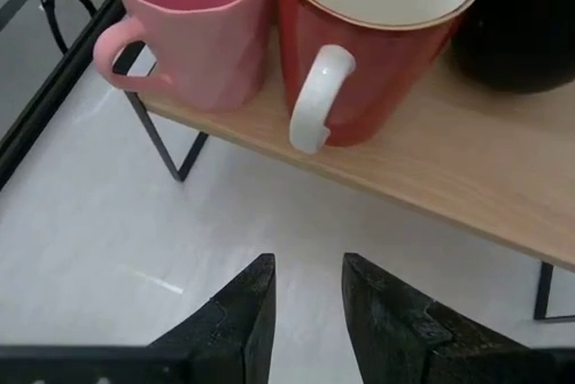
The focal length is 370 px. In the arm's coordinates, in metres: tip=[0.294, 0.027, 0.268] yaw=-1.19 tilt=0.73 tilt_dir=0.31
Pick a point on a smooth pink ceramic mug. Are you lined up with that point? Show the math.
Smooth pink ceramic mug: at (203, 35)
Where the gripper would land, going straight down: (272, 334)
Gap right in the picture ≈ -0.045 m
Gap up in the picture ≈ 0.131 m
Picture right, in the arm's axes = (cos(yaw), sin(yaw)) = (cos(-1.19), sin(-1.19)) = (0.372, -0.928)
Picture up, in the arm's axes = (-sin(yaw), cos(yaw)) = (0.928, 0.372)
Move = gap right × picture right + gap up × picture up = -0.045 × (0.372, -0.928) + 0.131 × (0.928, 0.372) = (0.105, 0.090) m
Goal = tip + move = (0.294, 0.027) + (0.105, 0.090) = (0.399, 0.117) m
Length of the move = √(0.105² + 0.090²) = 0.138 m
Lined up (within 0.02 m)? 0.138 ≥ 0.02, so no
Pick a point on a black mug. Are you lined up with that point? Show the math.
Black mug: at (530, 44)
Where the gripper would land, going straight down: (272, 334)
Gap right in the picture ≈ 0.140 m
Gap up in the picture ≈ 0.146 m
Picture right, in the arm's axes = (cos(yaw), sin(yaw)) = (cos(-1.19), sin(-1.19)) = (0.372, -0.928)
Picture up, in the arm's axes = (-sin(yaw), cos(yaw)) = (0.928, 0.372)
Move = gap right × picture right + gap up × picture up = 0.140 × (0.372, -0.928) + 0.146 × (0.928, 0.372) = (0.188, -0.076) m
Goal = tip + move = (0.294, 0.027) + (0.188, -0.076) = (0.482, -0.049) m
Length of the move = √(0.188² + (-0.076)²) = 0.203 m
Lined up (within 0.02 m)? 0.203 ≥ 0.02, so no
